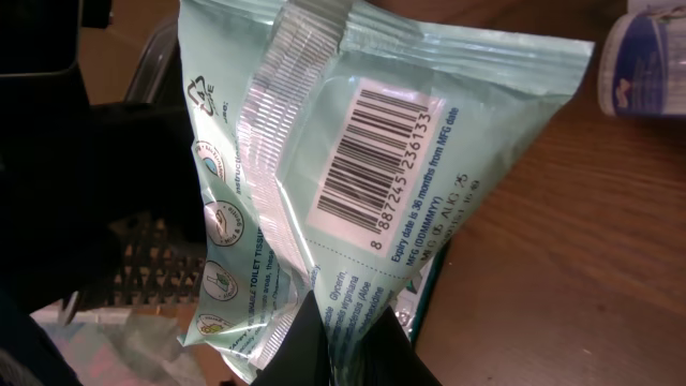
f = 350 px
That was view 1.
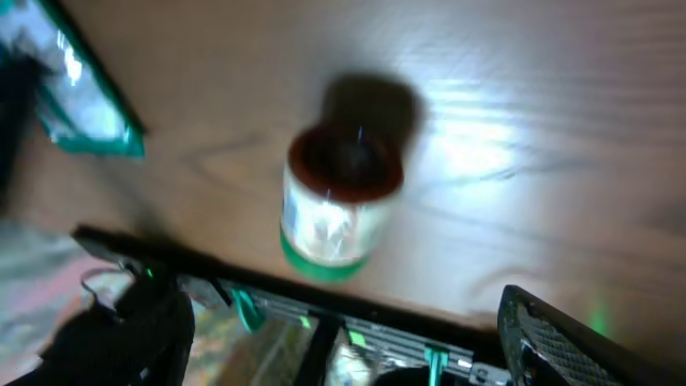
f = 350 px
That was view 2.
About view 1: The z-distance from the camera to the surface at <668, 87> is 224 millimetres.
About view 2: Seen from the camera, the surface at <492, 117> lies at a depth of 177 millimetres.
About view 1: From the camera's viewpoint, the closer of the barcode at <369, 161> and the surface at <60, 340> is the barcode at <369, 161>.
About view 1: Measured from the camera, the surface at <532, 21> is 377 millimetres away.
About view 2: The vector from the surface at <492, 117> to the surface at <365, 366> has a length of 360 millimetres.
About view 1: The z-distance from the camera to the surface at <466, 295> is 347 millimetres.
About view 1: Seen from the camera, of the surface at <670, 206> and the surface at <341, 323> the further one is the surface at <670, 206>.
